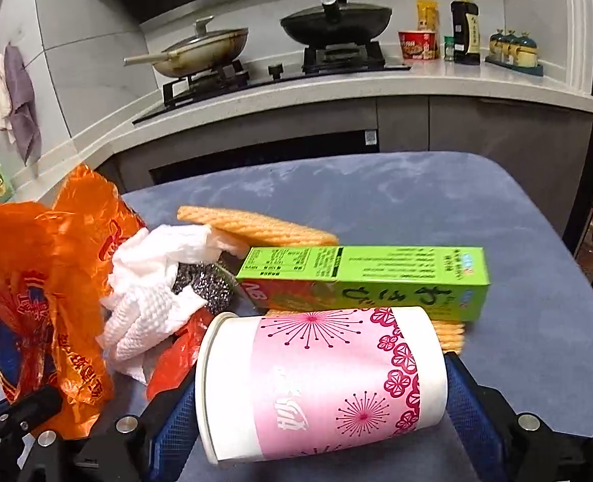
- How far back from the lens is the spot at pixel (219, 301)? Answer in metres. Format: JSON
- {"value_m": 0.189}
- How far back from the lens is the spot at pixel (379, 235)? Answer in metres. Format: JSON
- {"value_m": 0.274}
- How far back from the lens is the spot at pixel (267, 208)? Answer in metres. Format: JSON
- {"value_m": 0.347}
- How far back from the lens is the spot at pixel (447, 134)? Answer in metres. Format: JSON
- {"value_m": 0.648}
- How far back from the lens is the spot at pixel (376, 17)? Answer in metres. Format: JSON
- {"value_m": 0.682}
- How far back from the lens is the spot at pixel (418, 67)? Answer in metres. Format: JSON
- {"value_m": 0.707}
